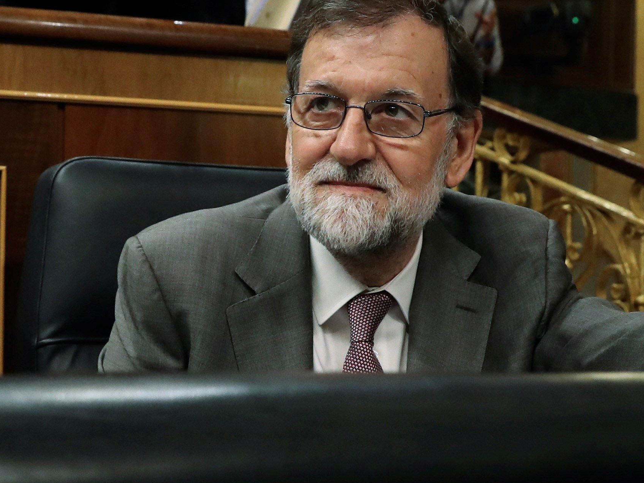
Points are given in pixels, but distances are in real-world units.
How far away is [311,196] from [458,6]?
3.53m

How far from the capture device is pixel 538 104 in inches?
264

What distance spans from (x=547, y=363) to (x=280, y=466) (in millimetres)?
985

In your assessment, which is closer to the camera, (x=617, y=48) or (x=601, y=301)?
(x=601, y=301)

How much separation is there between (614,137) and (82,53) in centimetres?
545

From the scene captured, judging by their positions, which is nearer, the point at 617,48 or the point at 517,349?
the point at 517,349

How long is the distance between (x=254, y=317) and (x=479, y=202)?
332mm

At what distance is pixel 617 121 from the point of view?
7.04 meters

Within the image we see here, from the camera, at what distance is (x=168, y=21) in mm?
2130

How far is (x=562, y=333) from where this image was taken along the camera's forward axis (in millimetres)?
1406

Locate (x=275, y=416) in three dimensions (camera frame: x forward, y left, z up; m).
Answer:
(0.48, 0.02, -0.06)

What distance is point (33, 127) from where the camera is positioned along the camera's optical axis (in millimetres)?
1981

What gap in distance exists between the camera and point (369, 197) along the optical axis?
142cm

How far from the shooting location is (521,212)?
1552mm

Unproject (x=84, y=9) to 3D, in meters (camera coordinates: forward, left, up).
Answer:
(2.35, 0.43, 0.42)

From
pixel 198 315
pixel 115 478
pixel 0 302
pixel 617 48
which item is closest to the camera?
pixel 115 478

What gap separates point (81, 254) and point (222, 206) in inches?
7.6

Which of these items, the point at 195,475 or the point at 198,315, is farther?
the point at 198,315

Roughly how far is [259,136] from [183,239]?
0.77 m

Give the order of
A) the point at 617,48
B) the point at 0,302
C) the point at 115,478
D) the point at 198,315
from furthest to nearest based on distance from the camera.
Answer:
the point at 617,48
the point at 0,302
the point at 198,315
the point at 115,478

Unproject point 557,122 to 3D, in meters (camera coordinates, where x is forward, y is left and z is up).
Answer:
(6.84, -1.22, 0.62)

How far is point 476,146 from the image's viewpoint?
1.98 meters

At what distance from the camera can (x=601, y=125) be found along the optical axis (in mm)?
7013
